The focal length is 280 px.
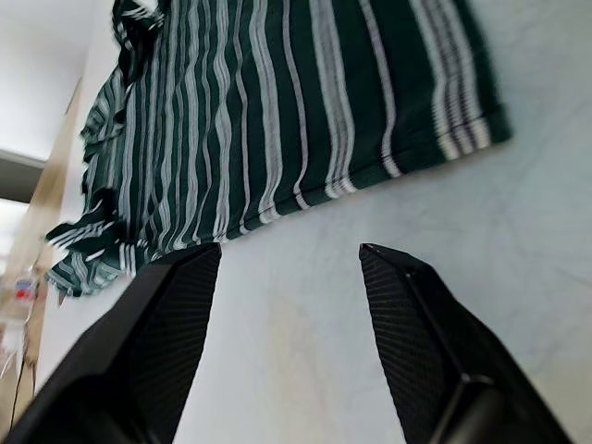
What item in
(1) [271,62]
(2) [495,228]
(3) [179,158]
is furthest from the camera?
(3) [179,158]

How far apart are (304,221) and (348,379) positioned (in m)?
0.072

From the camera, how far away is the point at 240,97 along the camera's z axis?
0.181 meters

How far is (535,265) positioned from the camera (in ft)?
0.268

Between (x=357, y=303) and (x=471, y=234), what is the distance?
0.050 meters

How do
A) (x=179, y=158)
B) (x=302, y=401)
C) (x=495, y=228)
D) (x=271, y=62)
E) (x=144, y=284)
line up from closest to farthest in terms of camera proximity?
1. (x=144, y=284)
2. (x=495, y=228)
3. (x=302, y=401)
4. (x=271, y=62)
5. (x=179, y=158)

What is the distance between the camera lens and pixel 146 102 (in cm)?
30.4

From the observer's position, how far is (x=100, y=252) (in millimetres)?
269

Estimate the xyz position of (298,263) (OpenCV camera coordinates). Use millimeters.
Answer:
(1, 13, 139)

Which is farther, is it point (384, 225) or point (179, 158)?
point (179, 158)

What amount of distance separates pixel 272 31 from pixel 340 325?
17.1cm

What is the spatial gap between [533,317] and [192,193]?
0.199 metres

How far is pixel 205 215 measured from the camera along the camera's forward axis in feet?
0.625

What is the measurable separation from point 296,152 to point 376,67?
0.168ft

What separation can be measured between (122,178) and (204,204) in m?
0.181

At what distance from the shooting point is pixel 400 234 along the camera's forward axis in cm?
10.7

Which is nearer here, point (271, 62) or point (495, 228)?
point (495, 228)

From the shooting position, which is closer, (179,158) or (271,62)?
(271,62)

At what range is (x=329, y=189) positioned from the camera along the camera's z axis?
12.8cm

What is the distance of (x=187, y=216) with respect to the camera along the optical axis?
207mm

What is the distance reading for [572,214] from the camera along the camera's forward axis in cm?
7.8

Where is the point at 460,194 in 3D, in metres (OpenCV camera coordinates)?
(0.056, -0.014, 0.096)

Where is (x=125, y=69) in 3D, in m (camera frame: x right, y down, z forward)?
(-0.212, -0.206, 0.345)
